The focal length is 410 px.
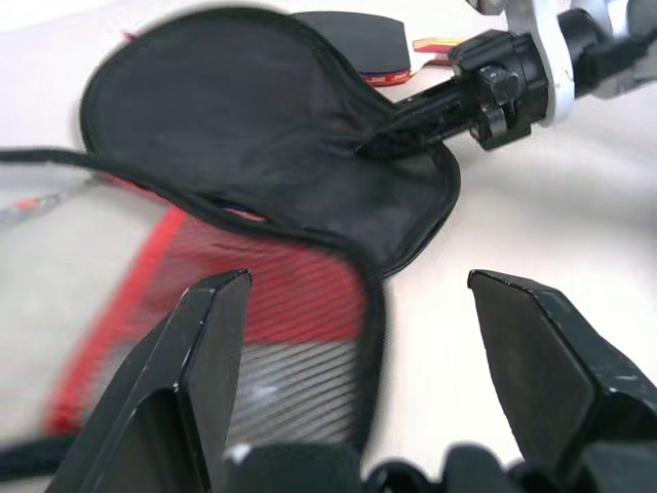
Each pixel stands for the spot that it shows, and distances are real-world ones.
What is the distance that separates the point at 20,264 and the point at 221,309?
19.7cm

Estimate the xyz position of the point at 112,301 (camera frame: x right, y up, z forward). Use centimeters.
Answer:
(-10.6, -2.6, 19.7)

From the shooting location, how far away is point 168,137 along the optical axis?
0.902ft

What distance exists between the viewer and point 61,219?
0.762 ft

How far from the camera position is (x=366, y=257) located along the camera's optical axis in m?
0.221

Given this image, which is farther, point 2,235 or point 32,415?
point 2,235

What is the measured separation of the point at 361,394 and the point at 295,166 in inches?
6.03

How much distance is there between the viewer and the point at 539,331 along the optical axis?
73 mm

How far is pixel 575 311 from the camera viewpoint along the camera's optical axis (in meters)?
0.072

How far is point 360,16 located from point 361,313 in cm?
39.3

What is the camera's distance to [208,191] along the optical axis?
0.242 metres

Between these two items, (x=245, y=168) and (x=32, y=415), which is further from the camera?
(x=245, y=168)

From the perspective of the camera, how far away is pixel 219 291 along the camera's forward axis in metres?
0.079

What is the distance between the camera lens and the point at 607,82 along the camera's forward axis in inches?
8.29

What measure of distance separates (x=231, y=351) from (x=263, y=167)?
0.194m

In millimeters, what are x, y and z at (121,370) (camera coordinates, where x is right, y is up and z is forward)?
(-33, -19, 63)

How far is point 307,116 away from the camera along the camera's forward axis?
29.9 cm

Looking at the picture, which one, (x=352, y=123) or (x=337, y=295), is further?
(x=352, y=123)

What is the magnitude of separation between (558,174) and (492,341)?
0.243 meters

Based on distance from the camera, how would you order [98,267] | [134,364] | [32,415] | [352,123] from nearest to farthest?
1. [134,364]
2. [32,415]
3. [98,267]
4. [352,123]

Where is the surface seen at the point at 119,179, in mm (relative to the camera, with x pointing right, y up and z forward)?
(-131, 43, 250)

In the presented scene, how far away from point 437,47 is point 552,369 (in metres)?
0.426

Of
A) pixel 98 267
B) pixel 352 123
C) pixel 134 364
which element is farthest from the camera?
pixel 352 123
